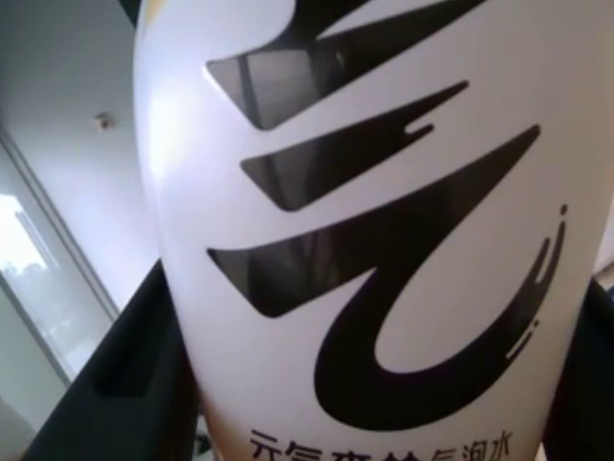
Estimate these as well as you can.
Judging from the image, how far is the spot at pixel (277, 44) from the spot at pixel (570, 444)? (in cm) ~7.3 centimetres
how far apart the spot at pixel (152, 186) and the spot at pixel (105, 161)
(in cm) ~395.9 centimetres
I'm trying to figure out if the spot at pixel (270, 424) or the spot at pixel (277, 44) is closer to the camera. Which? the spot at pixel (277, 44)
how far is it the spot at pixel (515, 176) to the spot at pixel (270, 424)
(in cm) ~4.7 centimetres
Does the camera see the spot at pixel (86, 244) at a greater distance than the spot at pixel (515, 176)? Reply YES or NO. YES
